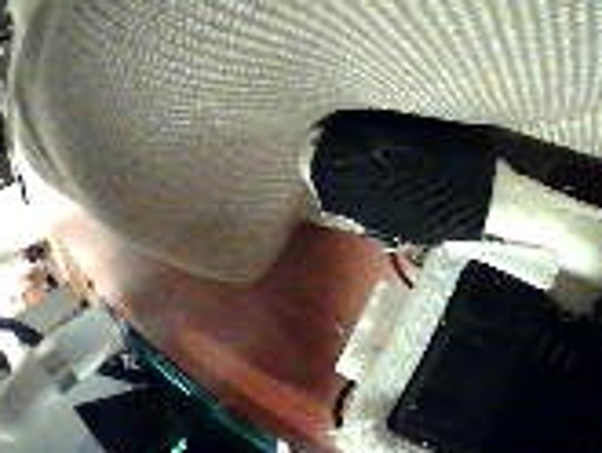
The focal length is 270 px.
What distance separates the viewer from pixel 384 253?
0.215 ft

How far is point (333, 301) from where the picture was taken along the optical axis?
0.079m

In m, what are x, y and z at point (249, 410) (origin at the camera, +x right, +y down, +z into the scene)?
(-0.036, 0.111, 0.148)

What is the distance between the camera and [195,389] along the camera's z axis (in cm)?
36.2

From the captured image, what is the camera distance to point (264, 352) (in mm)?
111

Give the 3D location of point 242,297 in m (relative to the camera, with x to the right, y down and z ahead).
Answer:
(-0.023, 0.027, 0.105)

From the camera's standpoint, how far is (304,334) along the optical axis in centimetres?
9.2

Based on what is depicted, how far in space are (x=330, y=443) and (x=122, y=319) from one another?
1.473 ft

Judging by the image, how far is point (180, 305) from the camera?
140mm

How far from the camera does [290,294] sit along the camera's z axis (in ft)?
0.294

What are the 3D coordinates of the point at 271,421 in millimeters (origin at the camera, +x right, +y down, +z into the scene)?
(-21, 112, 138)

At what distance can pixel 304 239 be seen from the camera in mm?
79

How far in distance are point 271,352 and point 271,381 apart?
0.88 inches

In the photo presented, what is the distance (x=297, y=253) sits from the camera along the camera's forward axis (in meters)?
0.082
